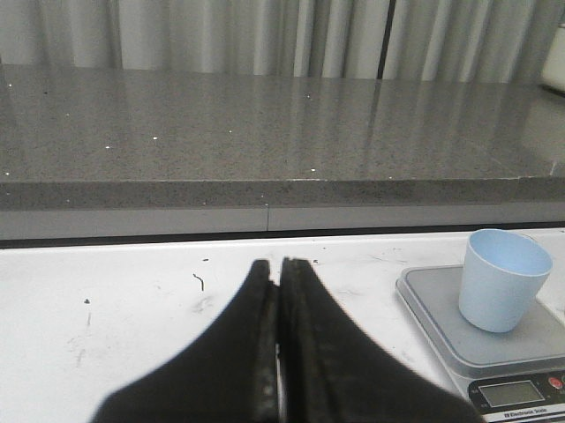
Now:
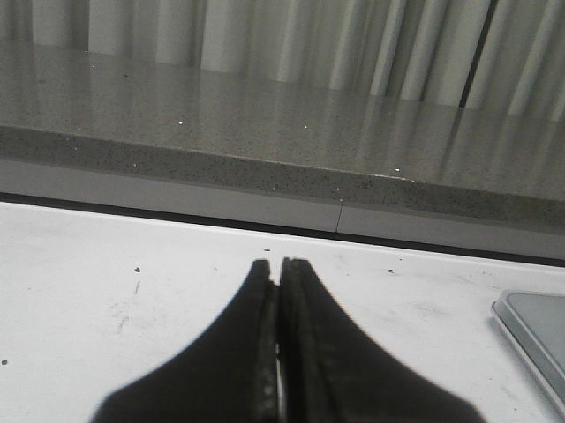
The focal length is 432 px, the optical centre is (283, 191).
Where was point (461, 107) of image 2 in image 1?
[378, 80]
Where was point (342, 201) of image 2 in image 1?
[267, 205]
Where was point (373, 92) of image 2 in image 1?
[297, 74]
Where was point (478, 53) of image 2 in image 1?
[389, 25]
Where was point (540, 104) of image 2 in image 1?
[450, 66]
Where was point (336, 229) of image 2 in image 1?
[267, 228]
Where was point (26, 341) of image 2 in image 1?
out of view
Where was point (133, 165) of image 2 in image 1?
[67, 201]
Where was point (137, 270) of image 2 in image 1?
[86, 301]
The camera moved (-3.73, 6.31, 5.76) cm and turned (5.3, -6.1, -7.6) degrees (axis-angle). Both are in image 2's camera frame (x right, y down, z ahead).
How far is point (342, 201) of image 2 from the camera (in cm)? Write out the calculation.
In image 1: (267, 205)
Lens distortion: small
Without the rotation = (267, 205) rotated by (-5.3, 6.1, 7.6) degrees = (309, 246)
Parallax in y = 246 - 201 = 45 px
Pixels from centre = 246 - 191 = 55 px
Depth = (focal length · move down - pixels from centre · move ahead) / parallax = (432 · 6.31 - 55 · 5.76) / 45 = (2725.92 - 316.8) / 45 = 2409.12 / 45 = 53.5 cm
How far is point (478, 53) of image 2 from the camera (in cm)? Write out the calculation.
In image 1: (389, 25)
Lens distortion: small
Without the rotation = (389, 25) rotated by (-5.3, 6.1, 7.6) degrees = (454, 83)
Parallax in y = 83 - 53 = 30 px
Pixels from centre = 83 - 191 = -108 px
Depth = (focal length · move down - pixels from centre · move ahead) / parallax = (432 · 6.31 - (-108) · 5.76) / 30 = (2725.92 - (-622.08)) / 30 = 3348 / 30 = 111.6 cm
